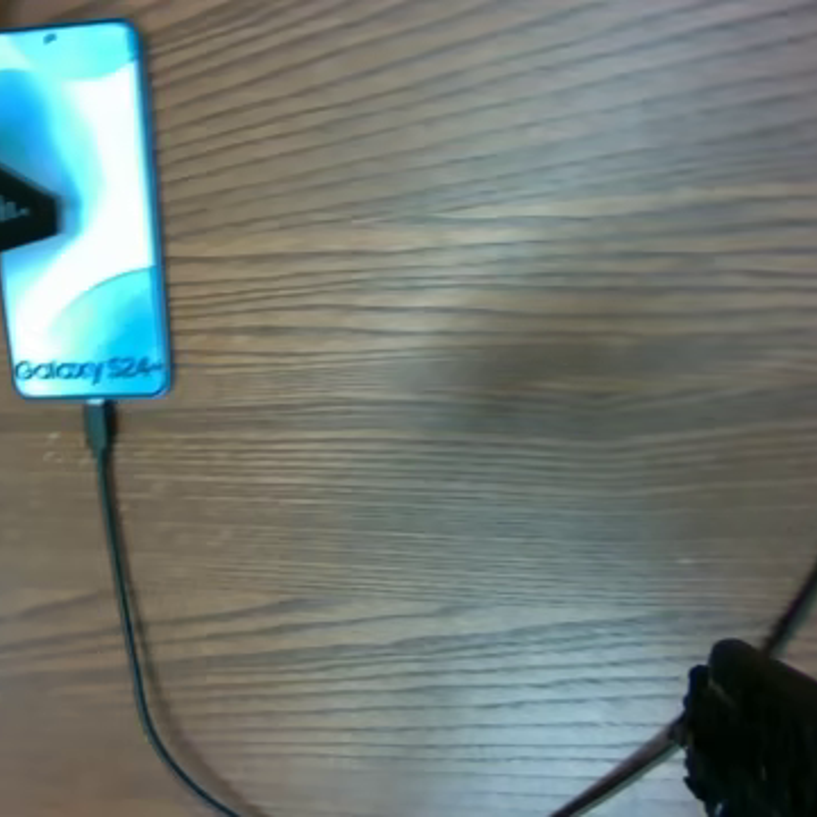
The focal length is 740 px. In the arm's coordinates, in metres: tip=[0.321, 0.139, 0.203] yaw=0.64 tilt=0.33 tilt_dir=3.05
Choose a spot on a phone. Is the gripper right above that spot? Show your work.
Phone: at (62, 89)
Going straight down, the gripper lands at: (478, 386)
Offset right in the picture ≈ -0.177 m
Offset up in the picture ≈ 0.118 m
Picture right, in the arm's axes = (cos(yaw), sin(yaw)) = (cos(0.64), sin(0.64)) = (0.802, 0.597)
Picture up, in the arm's axes = (-sin(yaw), cos(yaw)) = (-0.597, 0.802)
Move = offset right × picture right + offset up × picture up = -0.177 × (0.802, 0.597) + 0.118 × (-0.597, 0.802) = (-0.212, -0.011) m
Goal = tip + move = (0.321, 0.139) + (-0.212, -0.011) = (0.109, 0.128) m
Distance to move = √((-0.212)² + (-0.011)²) = 0.212 m
Lined up (within 0.02 m)? 0.212 ≥ 0.02, so no
